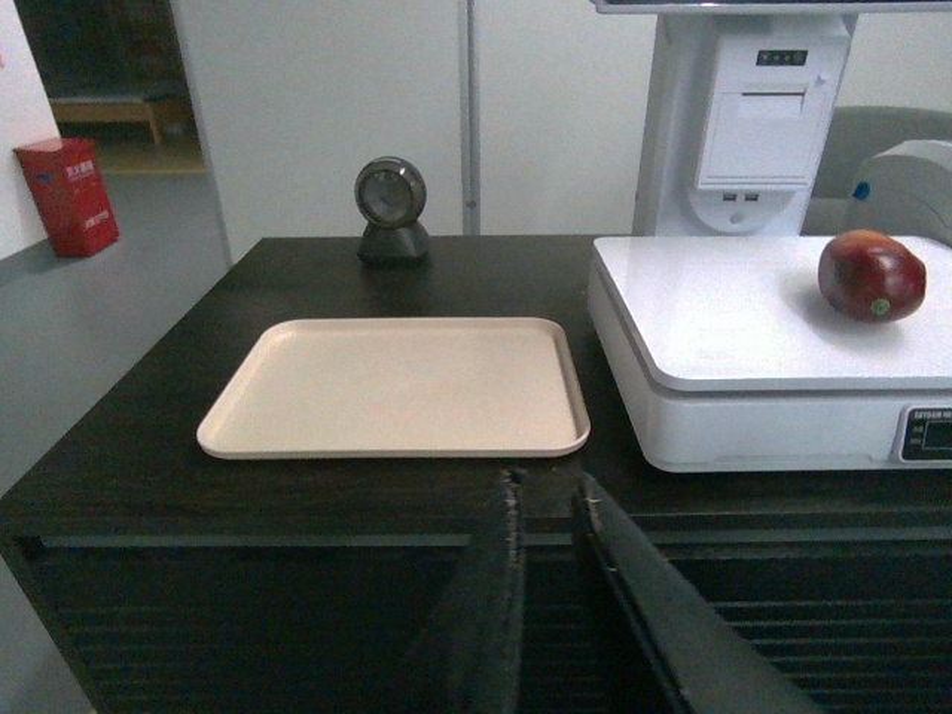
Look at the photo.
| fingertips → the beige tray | 17 inches |
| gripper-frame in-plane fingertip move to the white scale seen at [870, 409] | right: 9 inches, down: 6 inches |
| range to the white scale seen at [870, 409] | 15 inches |
